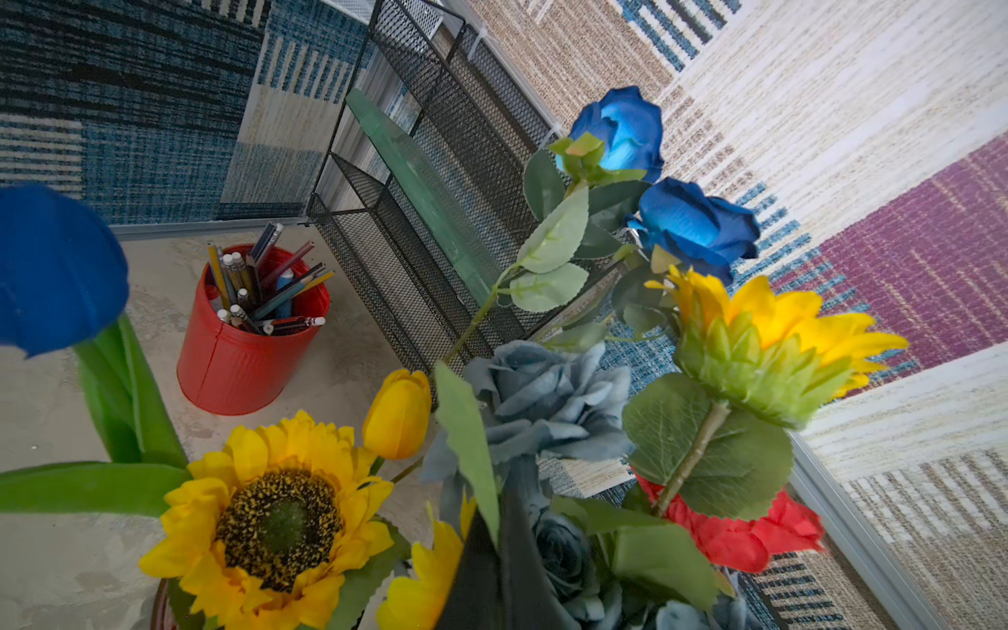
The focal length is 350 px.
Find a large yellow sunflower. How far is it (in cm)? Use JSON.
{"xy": [268, 521], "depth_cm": 15.8}
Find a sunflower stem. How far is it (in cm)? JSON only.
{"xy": [719, 412], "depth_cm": 15.6}
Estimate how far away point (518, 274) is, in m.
0.214
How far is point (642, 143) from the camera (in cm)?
20.9
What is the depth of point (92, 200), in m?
0.435
